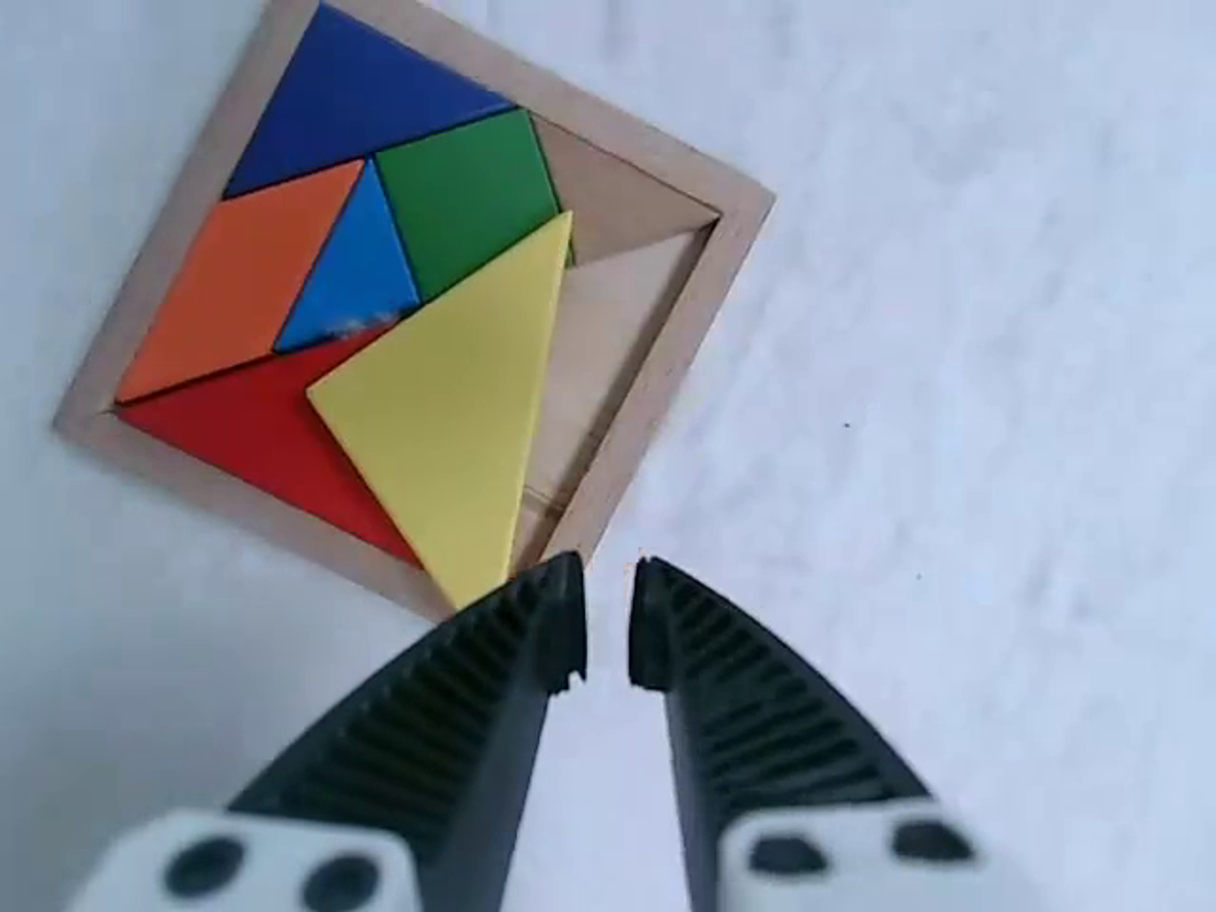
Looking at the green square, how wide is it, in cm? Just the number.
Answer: 3.5
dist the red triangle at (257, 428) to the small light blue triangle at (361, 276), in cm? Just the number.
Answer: 4.1
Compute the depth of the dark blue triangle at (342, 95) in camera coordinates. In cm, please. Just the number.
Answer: 19.0
